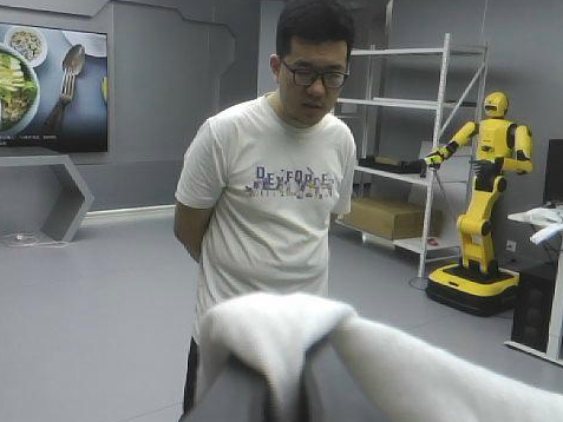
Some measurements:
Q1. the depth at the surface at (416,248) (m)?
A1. ~5.232 metres.

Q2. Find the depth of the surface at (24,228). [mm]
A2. ~5132 millimetres.

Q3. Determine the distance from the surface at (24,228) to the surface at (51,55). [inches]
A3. ~59.9 inches.

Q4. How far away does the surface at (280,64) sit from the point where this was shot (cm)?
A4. ~128.2 centimetres.

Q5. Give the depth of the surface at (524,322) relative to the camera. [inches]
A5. ~144.4 inches.

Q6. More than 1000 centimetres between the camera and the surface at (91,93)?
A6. No.

